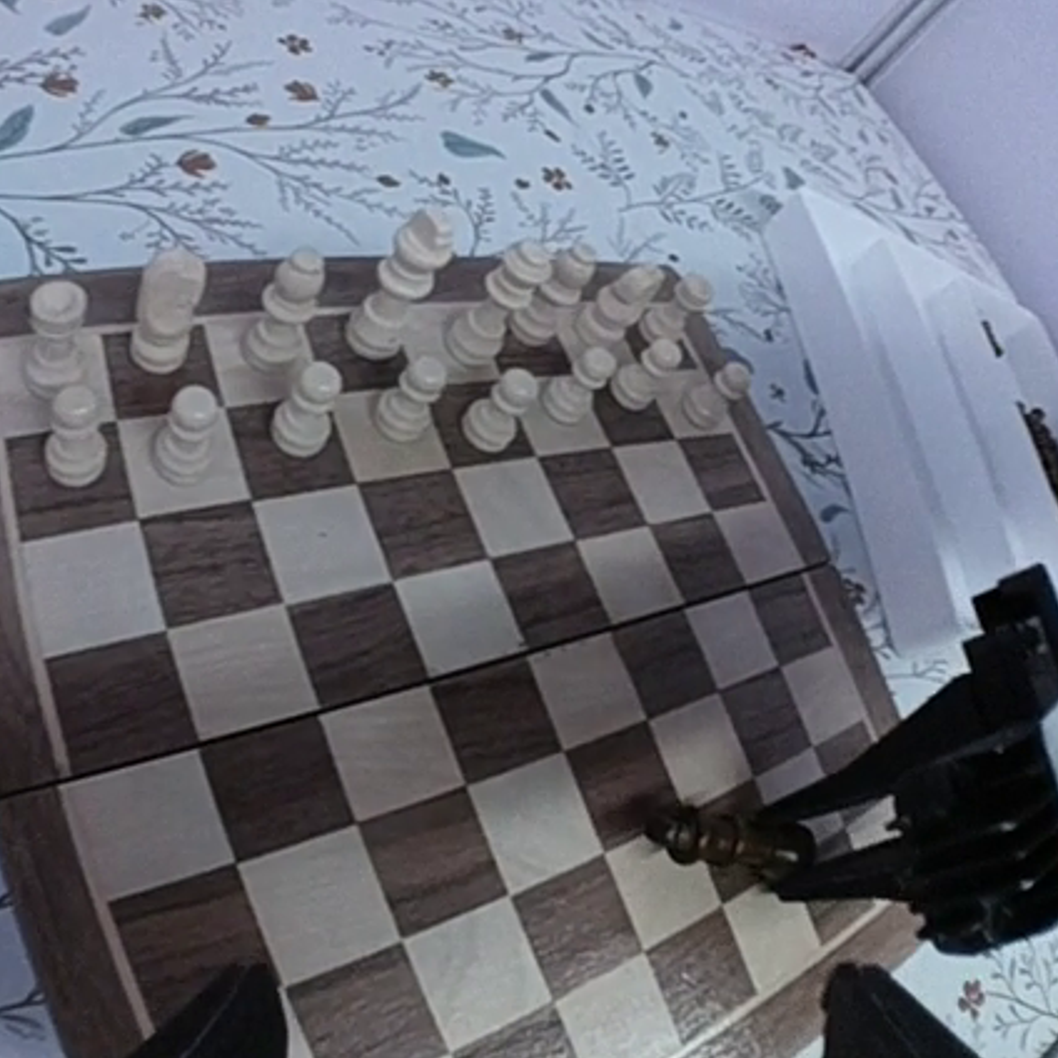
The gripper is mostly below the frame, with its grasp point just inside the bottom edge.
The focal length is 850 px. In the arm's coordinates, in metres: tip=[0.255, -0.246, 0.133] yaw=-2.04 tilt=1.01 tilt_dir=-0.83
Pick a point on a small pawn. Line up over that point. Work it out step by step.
Small pawn: pixel (76, 450)
Where the gripper would land: (333, 993)
Error right in the picture ≈ -0.081 m
Error up in the picture ≈ 0.115 m
Picture right, in the arm's axes = (cos(yaw), sin(yaw)) = (cos(-2.04), sin(-2.04)) = (-0.452, -0.892)
Picture up, in the arm's axes = (-sin(yaw), cos(yaw)) = (0.892, -0.452)
Move = error right · picture right + error up · picture up = -0.081 · (-0.452, -0.892) + 0.115 · (0.892, -0.452) = (0.139, 0.020) m
Target = tip + move = (0.255, -0.246) + (0.139, 0.020) = (0.394, -0.226) m
Distance to move = √(0.139² + 0.020²) = 0.140 m
Lined up before the move (within 0.02 m)? 0.140 ≥ 0.02, so no
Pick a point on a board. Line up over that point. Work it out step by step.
Board: pixel (348, 712)
Where the gripper would land: (333, 993)
Error right in the picture ≈ -0.001 m
Error up in the picture ≈ 0.068 m
Picture right, in the arm's axes = (cos(yaw), sin(yaw)) = (cos(-2.04), sin(-2.04)) = (-0.452, -0.892)
Picture up, in the arm's axes = (-sin(yaw), cos(yaw)) = (0.892, -0.452)
Move = error right · picture right + error up · picture up = -0.001 · (-0.452, -0.892) + 0.068 · (0.892, -0.452) = (0.061, -0.030) m
Target = tip + move = (0.255, -0.246) + (0.061, -0.030) = (0.316, -0.276) m
Distance to move = √(0.061² + (-0.030)²) = 0.068 m
Lined up before the move (within 0.02 m)? 0.068 ≥ 0.02, so no
